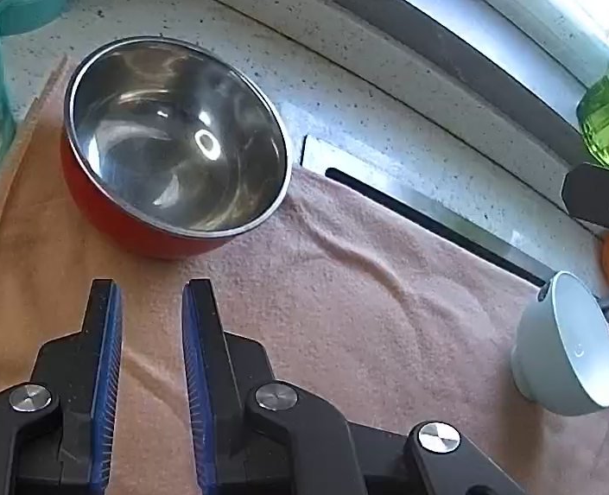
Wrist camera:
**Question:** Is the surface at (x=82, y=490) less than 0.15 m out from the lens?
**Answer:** Yes.

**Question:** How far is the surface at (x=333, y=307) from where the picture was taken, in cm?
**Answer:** About 31.0 cm.

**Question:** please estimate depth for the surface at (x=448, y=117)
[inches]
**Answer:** About 19.6 in.

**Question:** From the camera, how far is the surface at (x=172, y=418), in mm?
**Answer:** About 235 mm.

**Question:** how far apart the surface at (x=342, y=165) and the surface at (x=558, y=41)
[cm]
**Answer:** About 35.2 cm.

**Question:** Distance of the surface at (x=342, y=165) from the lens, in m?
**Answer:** About 0.408 m.

